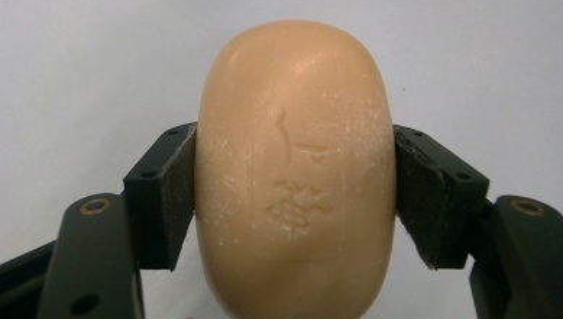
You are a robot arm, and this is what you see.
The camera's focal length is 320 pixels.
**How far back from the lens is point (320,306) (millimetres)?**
81

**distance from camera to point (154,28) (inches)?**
7.4

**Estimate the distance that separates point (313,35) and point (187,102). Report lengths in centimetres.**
11.3

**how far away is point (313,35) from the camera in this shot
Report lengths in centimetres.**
8.5

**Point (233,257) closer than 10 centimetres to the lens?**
Yes.

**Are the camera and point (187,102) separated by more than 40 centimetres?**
No.

